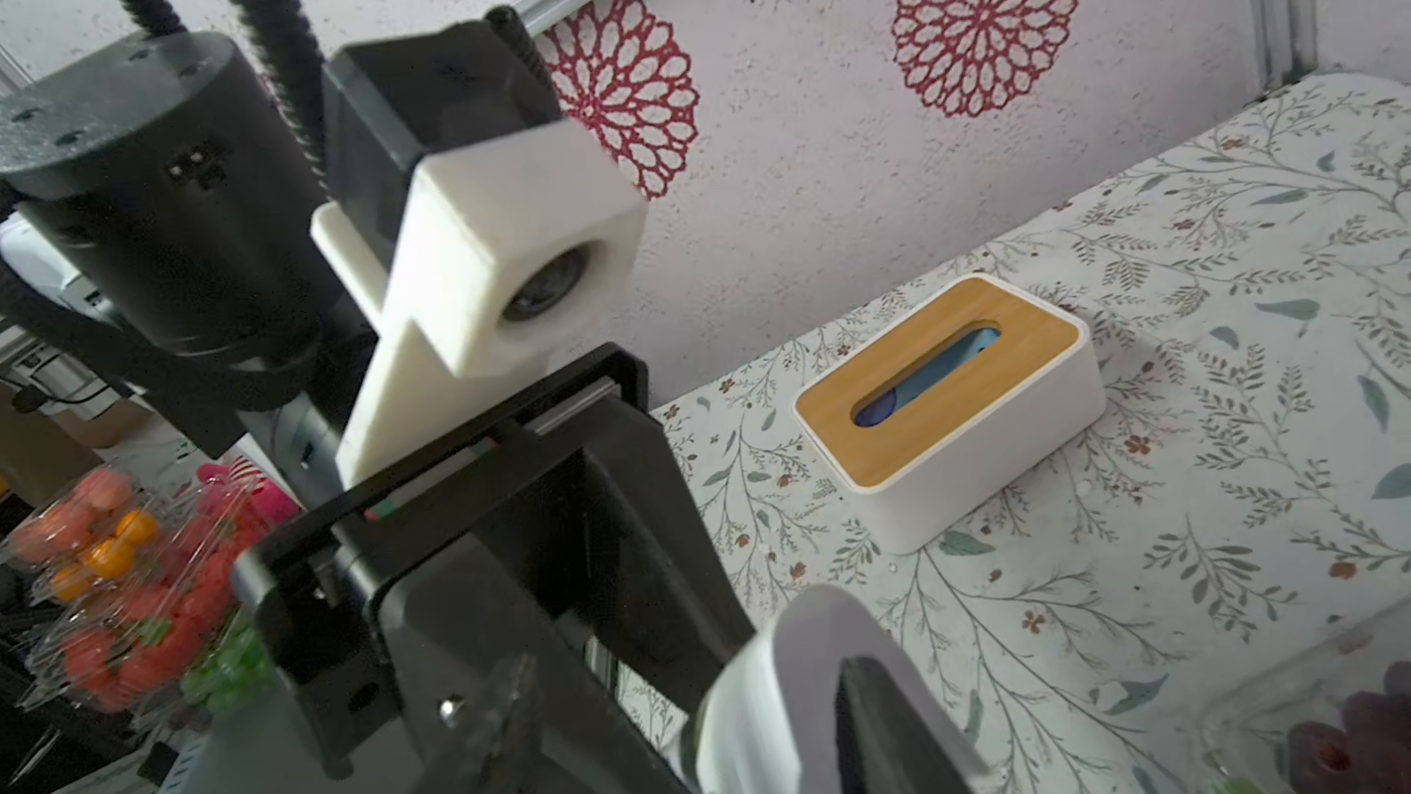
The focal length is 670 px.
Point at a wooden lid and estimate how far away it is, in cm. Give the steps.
Pixel: (871, 452)
Opposite edges: (824, 450), (1032, 301)
Size in the image = √((1032 − 824)² + (450 − 301)²) = 256 px
True size ≈ 17.3 cm
Distance = focal length × true size / size in the image = 670 × 17.3 / 256 = 45.3 cm
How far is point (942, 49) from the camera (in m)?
0.632
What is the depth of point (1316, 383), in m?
0.383
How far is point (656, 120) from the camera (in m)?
0.646
